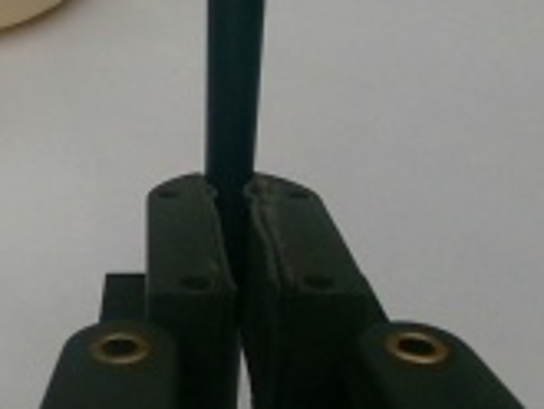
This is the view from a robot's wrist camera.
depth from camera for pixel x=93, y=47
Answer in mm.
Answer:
~233 mm
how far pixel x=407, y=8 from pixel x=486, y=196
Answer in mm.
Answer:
~94 mm
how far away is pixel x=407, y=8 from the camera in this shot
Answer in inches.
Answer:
~10.3 in
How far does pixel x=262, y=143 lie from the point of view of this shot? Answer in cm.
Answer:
~20.5 cm
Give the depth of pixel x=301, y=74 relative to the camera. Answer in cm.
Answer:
~23.0 cm
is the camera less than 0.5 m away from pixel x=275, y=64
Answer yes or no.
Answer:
yes
